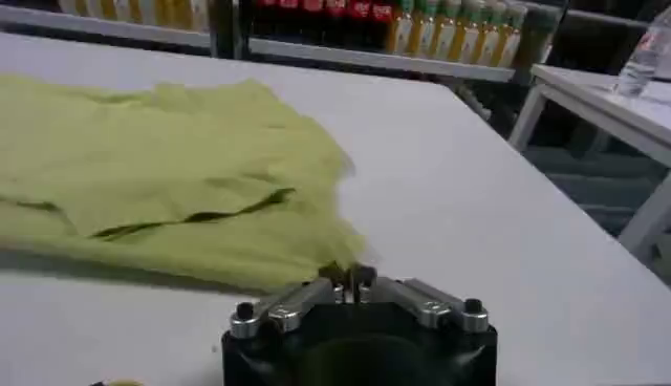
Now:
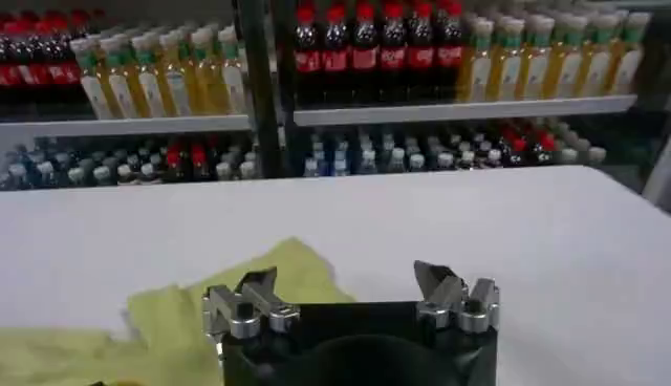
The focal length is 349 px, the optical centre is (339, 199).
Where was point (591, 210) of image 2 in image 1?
[428, 100]
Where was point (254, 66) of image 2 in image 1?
out of view
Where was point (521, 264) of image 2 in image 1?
[373, 110]
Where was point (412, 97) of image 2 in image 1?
[349, 42]
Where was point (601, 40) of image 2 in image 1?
[493, 21]
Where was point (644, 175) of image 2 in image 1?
[511, 131]
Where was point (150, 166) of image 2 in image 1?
hidden
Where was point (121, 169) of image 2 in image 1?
hidden
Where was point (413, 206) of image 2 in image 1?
[321, 83]
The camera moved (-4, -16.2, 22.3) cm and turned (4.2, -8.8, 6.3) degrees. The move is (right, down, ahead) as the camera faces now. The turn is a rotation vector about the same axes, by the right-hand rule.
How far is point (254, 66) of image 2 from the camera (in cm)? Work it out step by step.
In image 1: out of view, so can't triangulate
Depth ≈ 76.7 cm
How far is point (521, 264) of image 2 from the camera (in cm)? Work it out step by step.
In image 1: (373, 110)
Lens distortion: small
Without the rotation = (373, 110) rotated by (-4.2, 8.8, -6.3) degrees = (418, 129)
Disparity in y = 129 - 264 = -135 px
Pixels from centre = 129 - 199 = -70 px
Depth = (focal length * move down - pixels from centre * move ahead) / disparity = (349 * (-16.2) - (-70) * 22.3) / (-135) = (-5653.8 - (-1561)) / (-135) = -4092.8 / (-135) = 30.3 cm
